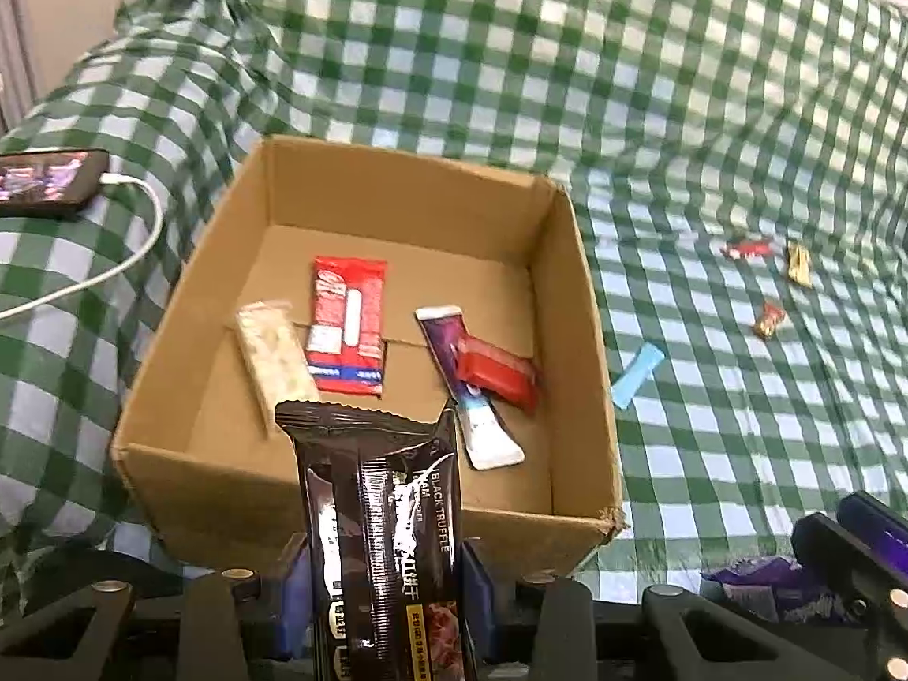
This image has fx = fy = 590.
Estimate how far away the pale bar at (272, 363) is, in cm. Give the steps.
Real size ≈ 4.4 cm
Edges: (247, 372), (304, 352)
Size in pixels = sqrt((304 - 247)^2 + (372 - 352)^2) = 60 px
Depth = focal length * real size / size in pixels = 590 * 4.4 / 60 = 43.3 cm
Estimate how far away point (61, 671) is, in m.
0.062
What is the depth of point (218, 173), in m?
0.571
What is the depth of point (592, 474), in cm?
33.5
